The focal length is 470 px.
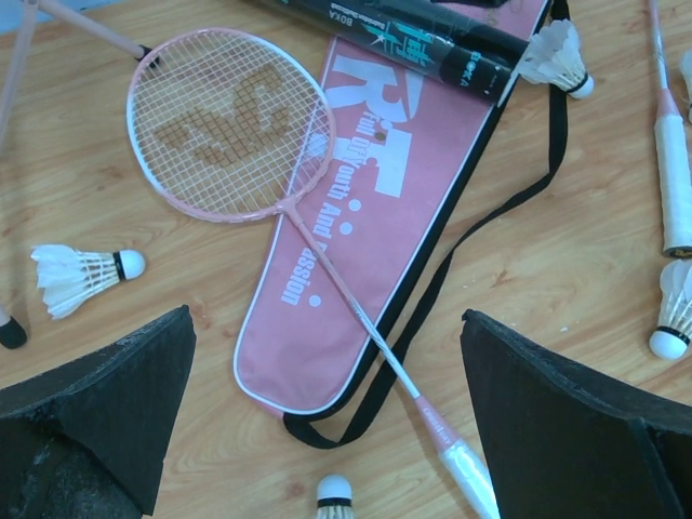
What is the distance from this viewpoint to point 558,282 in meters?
0.448

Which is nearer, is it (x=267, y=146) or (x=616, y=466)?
(x=616, y=466)

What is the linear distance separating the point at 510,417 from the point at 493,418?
0.037ft

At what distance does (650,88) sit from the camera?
550 millimetres

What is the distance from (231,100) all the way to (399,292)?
0.865 feet

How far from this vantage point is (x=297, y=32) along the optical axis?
55.5 centimetres

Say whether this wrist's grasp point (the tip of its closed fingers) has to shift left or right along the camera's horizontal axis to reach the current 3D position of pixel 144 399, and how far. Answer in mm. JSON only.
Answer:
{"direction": "left", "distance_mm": 41}

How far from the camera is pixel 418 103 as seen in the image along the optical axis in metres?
0.508

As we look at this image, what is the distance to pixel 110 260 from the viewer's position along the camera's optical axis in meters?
0.401

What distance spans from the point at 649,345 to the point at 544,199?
167 mm

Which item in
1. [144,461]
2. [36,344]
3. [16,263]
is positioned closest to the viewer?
[144,461]

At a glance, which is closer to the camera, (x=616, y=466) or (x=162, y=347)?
(x=616, y=466)

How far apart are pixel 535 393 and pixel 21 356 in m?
0.439

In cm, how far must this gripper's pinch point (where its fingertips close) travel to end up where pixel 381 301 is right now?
27.0

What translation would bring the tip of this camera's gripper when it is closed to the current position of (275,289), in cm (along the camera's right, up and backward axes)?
(-5.7, -0.7, -26.1)

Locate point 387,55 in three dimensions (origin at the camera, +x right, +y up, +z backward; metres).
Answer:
(0.044, 0.218, -0.503)

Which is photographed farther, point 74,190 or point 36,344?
point 74,190

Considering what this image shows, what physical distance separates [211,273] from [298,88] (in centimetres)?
21.5

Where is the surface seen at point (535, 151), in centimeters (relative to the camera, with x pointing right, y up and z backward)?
(20.3, 11.5, -50.6)

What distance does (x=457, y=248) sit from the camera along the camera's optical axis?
1.494 ft

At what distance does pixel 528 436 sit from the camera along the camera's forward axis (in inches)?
3.97

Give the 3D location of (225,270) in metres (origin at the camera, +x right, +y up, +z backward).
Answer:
(-0.113, -0.011, -0.433)

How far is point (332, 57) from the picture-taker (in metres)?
0.524

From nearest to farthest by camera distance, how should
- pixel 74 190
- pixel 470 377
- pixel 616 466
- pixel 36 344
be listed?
pixel 616 466
pixel 470 377
pixel 36 344
pixel 74 190

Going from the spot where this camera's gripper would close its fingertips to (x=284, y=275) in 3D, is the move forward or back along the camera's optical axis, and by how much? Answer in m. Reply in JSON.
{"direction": "forward", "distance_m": 0.267}

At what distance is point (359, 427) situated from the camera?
0.380 metres

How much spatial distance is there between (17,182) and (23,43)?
0.451ft
